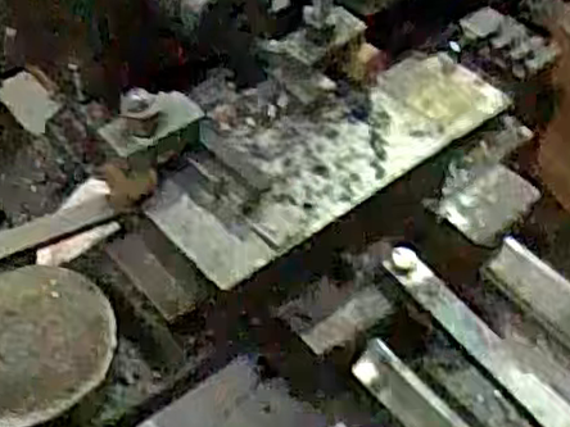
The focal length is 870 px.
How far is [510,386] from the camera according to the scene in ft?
1.539

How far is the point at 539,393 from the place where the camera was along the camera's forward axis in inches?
18.39

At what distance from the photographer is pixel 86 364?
45.4cm

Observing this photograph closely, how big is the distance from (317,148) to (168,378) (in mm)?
161

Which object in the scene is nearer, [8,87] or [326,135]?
[326,135]

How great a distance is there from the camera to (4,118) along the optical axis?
821mm

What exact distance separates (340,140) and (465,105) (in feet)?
0.428

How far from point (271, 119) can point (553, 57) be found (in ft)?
0.754

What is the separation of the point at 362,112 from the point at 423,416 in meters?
0.185

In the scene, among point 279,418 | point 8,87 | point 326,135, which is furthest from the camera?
point 8,87

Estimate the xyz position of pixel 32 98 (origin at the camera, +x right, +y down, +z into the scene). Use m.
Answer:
(-0.235, -0.108, 0.797)

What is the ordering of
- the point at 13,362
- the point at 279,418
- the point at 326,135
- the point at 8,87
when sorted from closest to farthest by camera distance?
1. the point at 13,362
2. the point at 326,135
3. the point at 279,418
4. the point at 8,87

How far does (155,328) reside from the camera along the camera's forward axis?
19.78 inches

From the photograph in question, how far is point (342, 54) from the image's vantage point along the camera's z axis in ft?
1.785

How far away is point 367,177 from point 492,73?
18.9cm

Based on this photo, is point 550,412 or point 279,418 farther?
point 279,418

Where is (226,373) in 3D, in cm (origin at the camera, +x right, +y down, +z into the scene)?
(-4.1, 11.1, 60.2)

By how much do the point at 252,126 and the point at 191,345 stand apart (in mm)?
136

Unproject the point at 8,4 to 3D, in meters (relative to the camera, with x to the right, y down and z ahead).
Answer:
(-0.249, -0.189, 0.766)

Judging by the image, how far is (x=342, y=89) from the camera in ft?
1.764

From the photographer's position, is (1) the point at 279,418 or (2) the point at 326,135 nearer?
(2) the point at 326,135

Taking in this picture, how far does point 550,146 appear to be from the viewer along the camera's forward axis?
2.266ft

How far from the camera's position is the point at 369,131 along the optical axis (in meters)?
0.526
